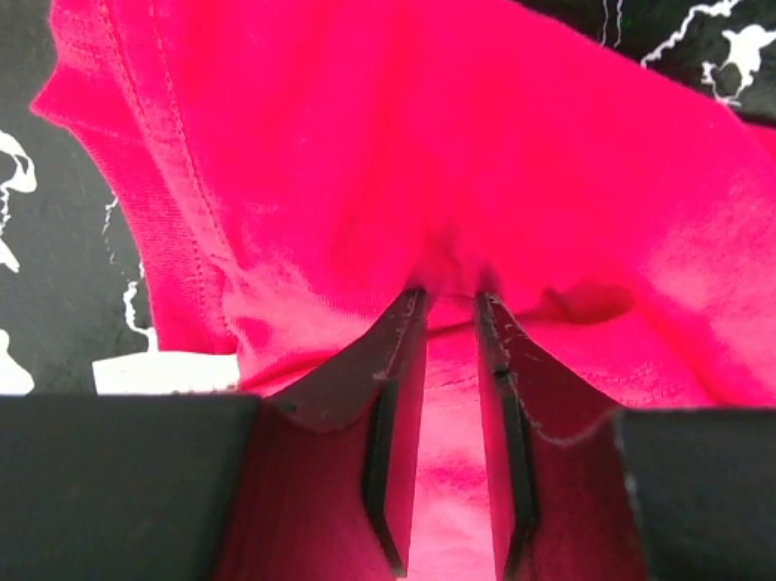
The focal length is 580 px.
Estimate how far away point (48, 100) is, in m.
0.12
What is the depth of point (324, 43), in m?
0.12
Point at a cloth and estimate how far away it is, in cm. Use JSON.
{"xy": [326, 127], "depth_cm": 12.1}
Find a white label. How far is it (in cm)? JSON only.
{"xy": [164, 372], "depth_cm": 15.5}
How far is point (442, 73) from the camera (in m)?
0.12
